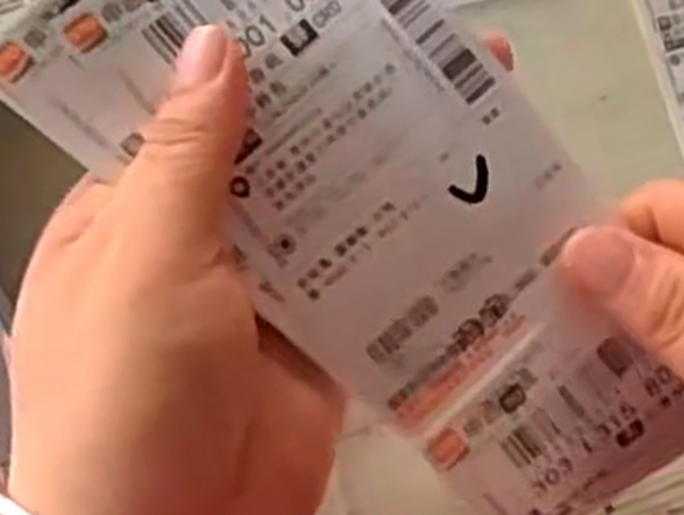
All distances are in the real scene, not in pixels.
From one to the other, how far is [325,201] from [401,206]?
1.8 centimetres

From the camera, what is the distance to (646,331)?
0.281 m

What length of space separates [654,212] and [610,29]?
0.263m

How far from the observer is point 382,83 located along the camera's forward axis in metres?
0.283

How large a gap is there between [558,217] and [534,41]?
0.259 m

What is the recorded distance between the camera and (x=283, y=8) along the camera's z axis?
28.4cm

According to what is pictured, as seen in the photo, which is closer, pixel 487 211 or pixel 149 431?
pixel 149 431

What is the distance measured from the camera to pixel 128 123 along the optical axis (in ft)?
0.915

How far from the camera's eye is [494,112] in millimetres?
285

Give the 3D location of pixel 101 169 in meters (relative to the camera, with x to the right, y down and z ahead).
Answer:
(-0.056, -0.020, 0.276)

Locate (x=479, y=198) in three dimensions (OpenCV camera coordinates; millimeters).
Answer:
(33, -14, 285)

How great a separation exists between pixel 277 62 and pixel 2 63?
0.063 metres

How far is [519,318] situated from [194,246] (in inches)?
3.34

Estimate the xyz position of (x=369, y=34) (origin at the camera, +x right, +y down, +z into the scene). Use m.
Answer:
(0.007, -0.053, 0.283)

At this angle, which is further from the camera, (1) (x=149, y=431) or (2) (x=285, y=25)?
(2) (x=285, y=25)

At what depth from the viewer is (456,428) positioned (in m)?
0.286

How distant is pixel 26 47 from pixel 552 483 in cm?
16.5

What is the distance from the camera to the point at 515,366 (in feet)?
0.948

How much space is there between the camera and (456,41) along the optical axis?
0.928ft

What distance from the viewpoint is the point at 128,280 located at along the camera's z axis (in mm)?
247

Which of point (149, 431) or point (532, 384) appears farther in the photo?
point (532, 384)
